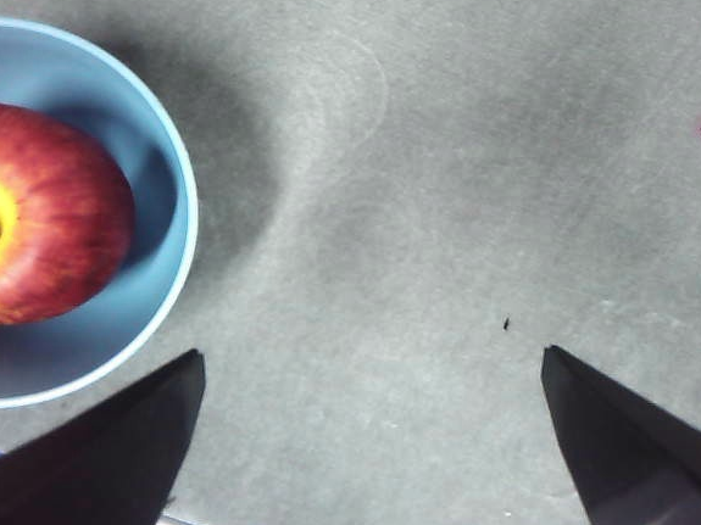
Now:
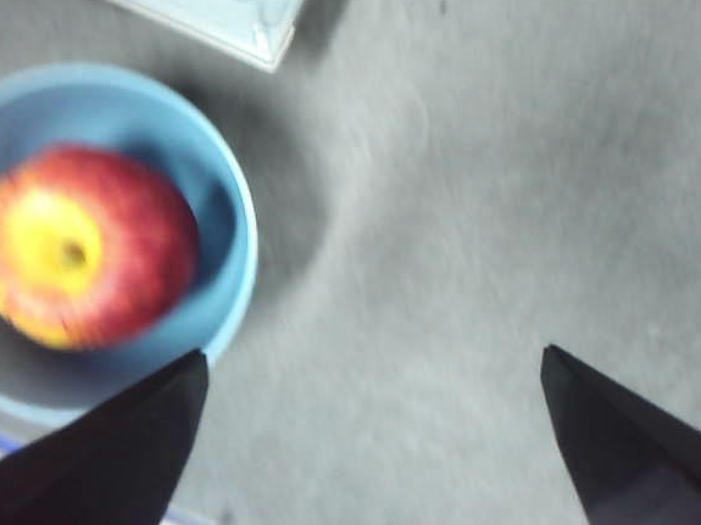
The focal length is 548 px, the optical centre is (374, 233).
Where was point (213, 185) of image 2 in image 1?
[150, 151]
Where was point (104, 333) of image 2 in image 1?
[22, 313]
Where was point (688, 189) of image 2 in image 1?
[647, 164]
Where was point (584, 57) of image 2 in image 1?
[549, 24]
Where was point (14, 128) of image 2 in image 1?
out of view
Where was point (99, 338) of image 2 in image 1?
[21, 319]
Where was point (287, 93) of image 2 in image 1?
[234, 51]
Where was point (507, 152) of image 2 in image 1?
[468, 123]
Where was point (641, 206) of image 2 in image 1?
[601, 181]
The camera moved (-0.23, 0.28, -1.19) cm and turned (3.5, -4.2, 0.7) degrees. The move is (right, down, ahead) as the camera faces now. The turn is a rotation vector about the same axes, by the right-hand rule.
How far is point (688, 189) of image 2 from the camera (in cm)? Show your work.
Same point in image 1: (647, 164)
Lens distortion: small
Corrected for the turn = (647, 164) rotated by (-3.5, 4.2, -0.7) degrees = (697, 192)
Parallax in x = 697 - 688 = 9 px, too small to triangulate
Depth ≈ 26.3 cm
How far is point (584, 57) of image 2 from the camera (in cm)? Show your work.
Same point in image 1: (549, 24)
Lens distortion: small
Corrected for the turn = (549, 24) rotated by (-3.5, 4.2, -0.7) degrees = (588, 54)
Parallax in x = 588 - 584 = 4 px, too small to triangulate
Depth ≈ 26.4 cm
